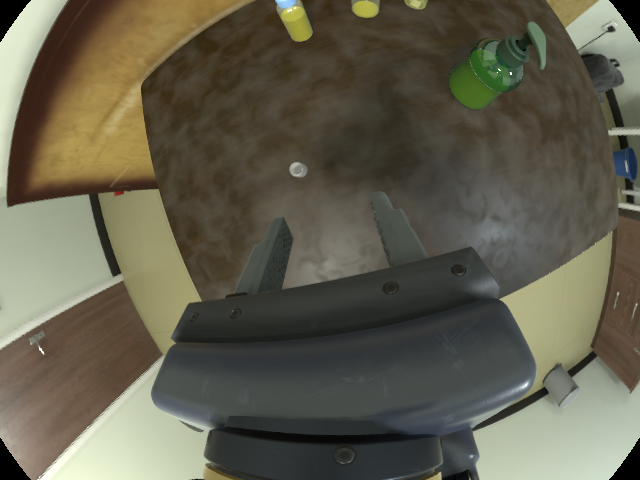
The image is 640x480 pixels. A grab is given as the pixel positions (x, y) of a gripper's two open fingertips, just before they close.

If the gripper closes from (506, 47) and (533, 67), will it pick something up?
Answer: Yes

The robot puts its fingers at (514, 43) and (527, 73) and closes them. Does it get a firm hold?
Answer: No

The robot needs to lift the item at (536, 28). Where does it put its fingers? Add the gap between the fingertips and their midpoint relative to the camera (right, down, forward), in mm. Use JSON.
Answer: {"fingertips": [[501, 43], [536, 65]], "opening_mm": 42, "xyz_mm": [177, -164, 92]}

